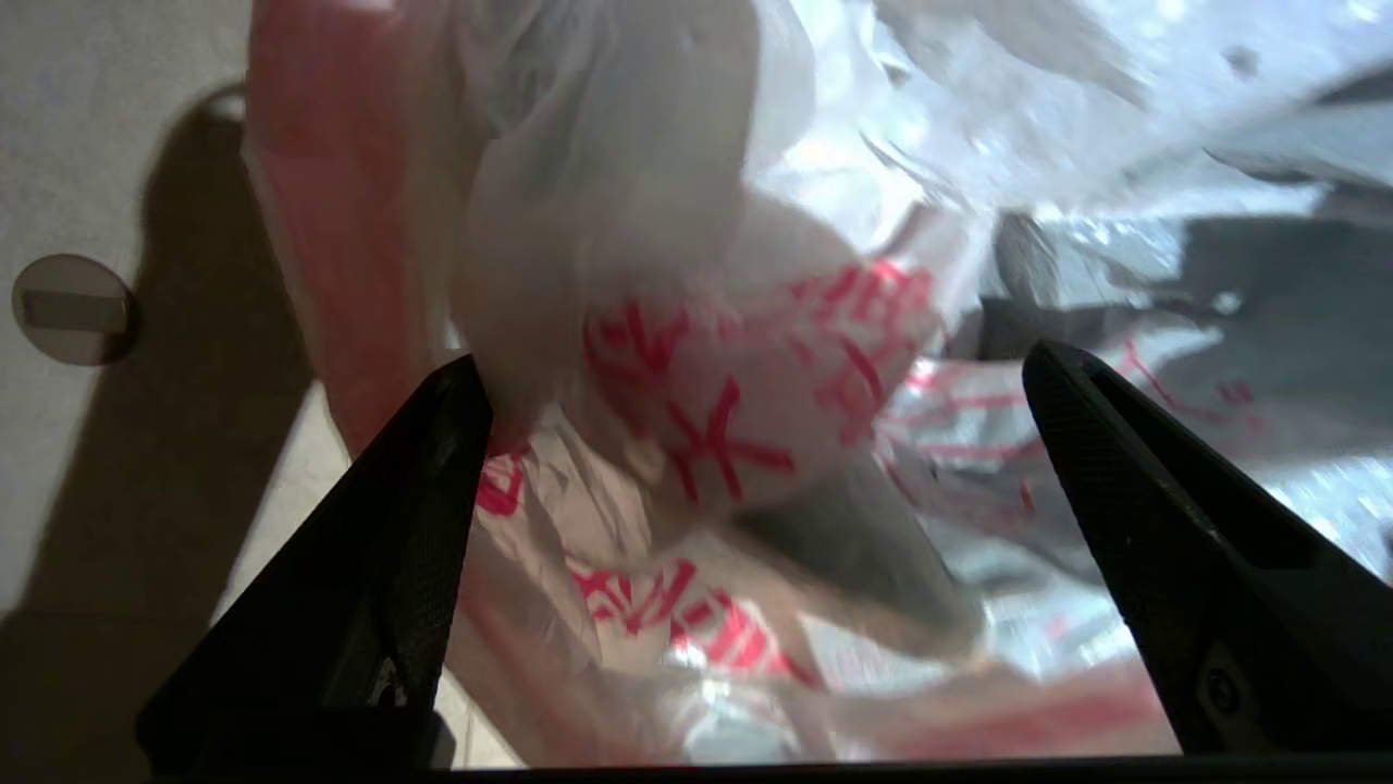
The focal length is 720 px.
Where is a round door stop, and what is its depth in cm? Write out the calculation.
Pixel: (74, 303)
Opposite edges: (75, 255), (75, 364)
Size in the image = 364 − 255 = 109 px
Physical size ≈ 6.0 cm
Distance = focal length × physical size ÷ size in the image = 720 × 6.0 ÷ 109 = 39.6 cm
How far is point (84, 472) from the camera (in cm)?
40.7
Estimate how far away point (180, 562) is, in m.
0.421
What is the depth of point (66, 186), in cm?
37.3
